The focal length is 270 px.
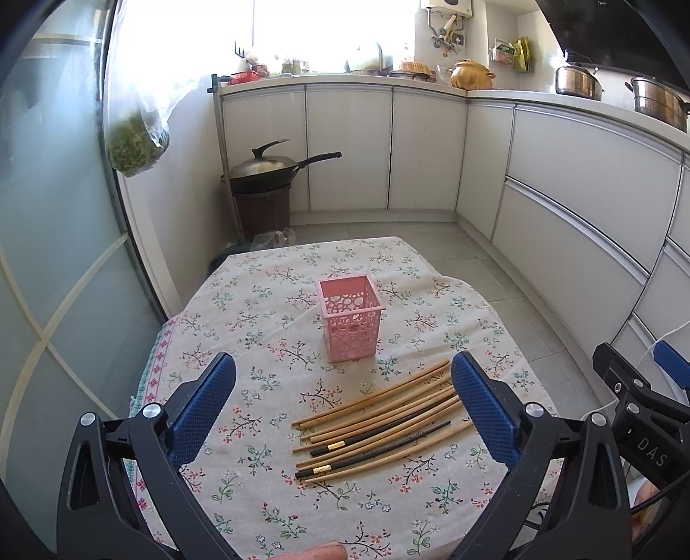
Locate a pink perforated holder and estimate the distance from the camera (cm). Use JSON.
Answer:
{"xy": [350, 317], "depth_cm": 32.6}

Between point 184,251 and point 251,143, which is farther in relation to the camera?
point 251,143

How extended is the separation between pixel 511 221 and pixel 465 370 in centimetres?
107.1

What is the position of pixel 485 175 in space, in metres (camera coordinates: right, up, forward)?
(0.655, 0.492, 1.045)

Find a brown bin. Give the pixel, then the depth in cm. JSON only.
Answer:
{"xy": [265, 213], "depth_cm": 103.4}

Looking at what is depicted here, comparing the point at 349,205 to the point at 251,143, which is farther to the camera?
the point at 349,205

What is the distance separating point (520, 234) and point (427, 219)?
0.630 meters

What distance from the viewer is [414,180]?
1281 millimetres

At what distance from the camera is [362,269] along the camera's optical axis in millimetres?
563

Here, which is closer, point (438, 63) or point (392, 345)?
point (392, 345)

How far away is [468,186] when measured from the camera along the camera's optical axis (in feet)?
3.984

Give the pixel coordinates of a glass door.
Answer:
[52,259]

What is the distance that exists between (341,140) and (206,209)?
686mm

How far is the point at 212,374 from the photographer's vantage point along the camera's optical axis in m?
0.087

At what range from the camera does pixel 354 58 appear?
1153mm

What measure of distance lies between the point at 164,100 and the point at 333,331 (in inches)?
15.49

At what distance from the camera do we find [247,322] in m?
0.443

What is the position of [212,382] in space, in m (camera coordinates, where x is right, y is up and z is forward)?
(-0.049, -0.038, 0.085)

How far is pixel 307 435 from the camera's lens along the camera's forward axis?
0.278 metres

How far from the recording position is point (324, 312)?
1.053 feet

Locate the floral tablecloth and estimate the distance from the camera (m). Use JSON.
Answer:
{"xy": [259, 310], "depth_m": 0.466}
